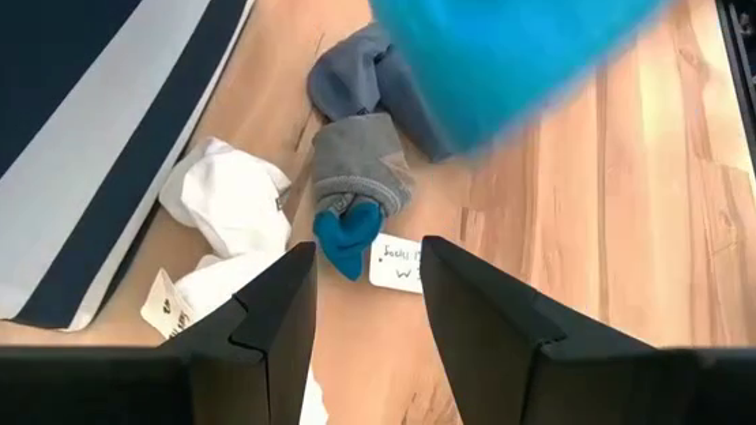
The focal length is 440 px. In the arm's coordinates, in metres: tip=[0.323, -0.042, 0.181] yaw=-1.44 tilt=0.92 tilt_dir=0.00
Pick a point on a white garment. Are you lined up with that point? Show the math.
White garment: at (226, 200)
Where the gripper would land if it went straight down: (295, 380)
Gap right in the picture ≈ -0.052 m
Gap up in the picture ≈ 0.099 m
Picture right, in the arm's axes = (cos(yaw), sin(yaw)) = (cos(-1.44), sin(-1.44)) = (0.130, -0.991)
Picture up, in the arm's axes = (-sin(yaw), cos(yaw)) = (0.991, 0.130)
Move = gap right × picture right + gap up × picture up = -0.052 × (0.130, -0.991) + 0.099 × (0.991, 0.130) = (0.091, 0.064) m
Goal = tip + move = (0.323, -0.042) + (0.091, 0.064) = (0.414, 0.022) m
Length of the move = √(0.091² + 0.064²) = 0.111 m
Lined up (within 0.02 m)? 0.111 ≥ 0.02, so no
